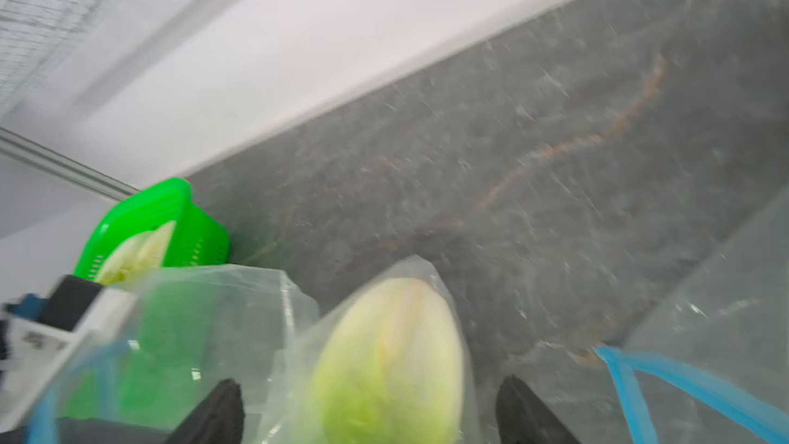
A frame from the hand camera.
Give me the range from the camera to the green basket near (200,244). Round it.

46 cm

lateral offset of the green basket near (200,244) from the gripper fingers? Round it.

21 cm to the left

